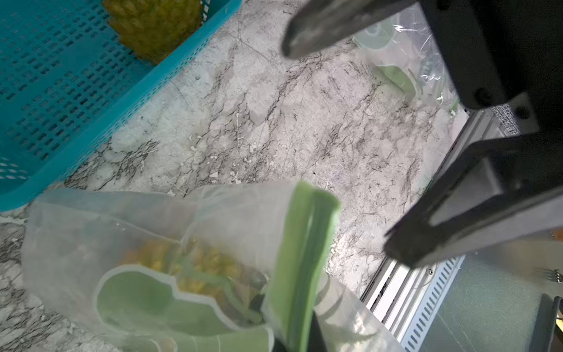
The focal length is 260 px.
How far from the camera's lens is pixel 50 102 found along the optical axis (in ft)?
1.094

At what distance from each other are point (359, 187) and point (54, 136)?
17.46 inches

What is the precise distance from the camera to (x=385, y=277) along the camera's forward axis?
0.445m

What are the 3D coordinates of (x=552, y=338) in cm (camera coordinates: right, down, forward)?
(59.7, 33.5, 53.8)

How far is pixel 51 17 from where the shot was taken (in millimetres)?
351

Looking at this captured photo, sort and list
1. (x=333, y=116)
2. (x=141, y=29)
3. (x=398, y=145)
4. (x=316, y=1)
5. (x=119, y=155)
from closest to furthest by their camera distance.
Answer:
(x=316, y=1) < (x=141, y=29) < (x=119, y=155) < (x=333, y=116) < (x=398, y=145)

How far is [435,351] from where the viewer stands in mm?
451

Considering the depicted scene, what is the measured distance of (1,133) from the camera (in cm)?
31.3

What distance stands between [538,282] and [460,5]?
78.0 centimetres

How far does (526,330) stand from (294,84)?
2.274ft

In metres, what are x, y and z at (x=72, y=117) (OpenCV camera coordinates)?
(-0.261, -0.069, 0.339)

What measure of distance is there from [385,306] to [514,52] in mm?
440

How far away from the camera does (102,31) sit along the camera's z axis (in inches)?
14.47

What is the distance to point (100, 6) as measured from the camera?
37.3cm

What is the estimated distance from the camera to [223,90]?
41.2cm

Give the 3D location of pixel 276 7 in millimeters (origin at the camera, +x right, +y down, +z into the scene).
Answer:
(-7, -289, 472)

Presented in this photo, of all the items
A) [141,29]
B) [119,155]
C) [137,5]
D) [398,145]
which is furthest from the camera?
[398,145]

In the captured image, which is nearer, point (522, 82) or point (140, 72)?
point (522, 82)

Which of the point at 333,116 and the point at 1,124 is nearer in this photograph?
the point at 1,124

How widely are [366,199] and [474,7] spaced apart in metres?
0.397

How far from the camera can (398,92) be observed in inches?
21.12

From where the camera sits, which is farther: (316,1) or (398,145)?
(398,145)

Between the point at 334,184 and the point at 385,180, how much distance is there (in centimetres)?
11.1
